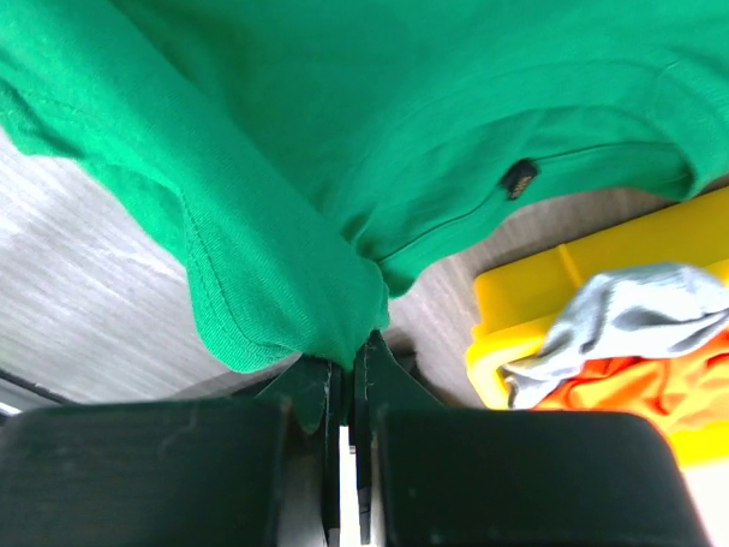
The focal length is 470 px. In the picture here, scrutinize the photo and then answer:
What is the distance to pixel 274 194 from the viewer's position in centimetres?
12.8

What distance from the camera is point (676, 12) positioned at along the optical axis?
16.4 centimetres

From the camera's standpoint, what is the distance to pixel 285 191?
132 mm

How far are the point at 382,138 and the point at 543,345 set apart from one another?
4.50 inches

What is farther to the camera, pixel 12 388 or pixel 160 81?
pixel 12 388

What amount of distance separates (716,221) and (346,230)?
0.566 feet

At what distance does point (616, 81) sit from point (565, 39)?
32 millimetres

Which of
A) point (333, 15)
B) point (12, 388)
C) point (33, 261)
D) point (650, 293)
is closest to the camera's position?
point (333, 15)

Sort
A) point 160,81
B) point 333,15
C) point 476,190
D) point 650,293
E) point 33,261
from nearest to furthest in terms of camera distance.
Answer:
point 160,81, point 333,15, point 650,293, point 476,190, point 33,261

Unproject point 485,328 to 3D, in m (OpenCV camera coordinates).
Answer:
(0.062, 0.028, 0.241)

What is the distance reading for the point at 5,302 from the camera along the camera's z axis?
0.256m

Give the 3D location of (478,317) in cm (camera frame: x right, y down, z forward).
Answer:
(7.3, 2.8, 30.1)

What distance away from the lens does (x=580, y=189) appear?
0.226 metres

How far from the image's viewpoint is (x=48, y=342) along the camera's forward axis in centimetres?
28.4

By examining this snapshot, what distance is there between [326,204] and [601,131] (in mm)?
125

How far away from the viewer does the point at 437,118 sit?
0.630 feet

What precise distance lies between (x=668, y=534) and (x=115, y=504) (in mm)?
35

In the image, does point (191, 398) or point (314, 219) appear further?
point (191, 398)

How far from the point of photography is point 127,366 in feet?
1.016

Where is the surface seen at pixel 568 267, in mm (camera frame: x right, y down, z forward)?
(102, -3, 234)

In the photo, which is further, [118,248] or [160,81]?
[118,248]

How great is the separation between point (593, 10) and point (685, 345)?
0.138 m

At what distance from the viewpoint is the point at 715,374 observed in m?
0.263
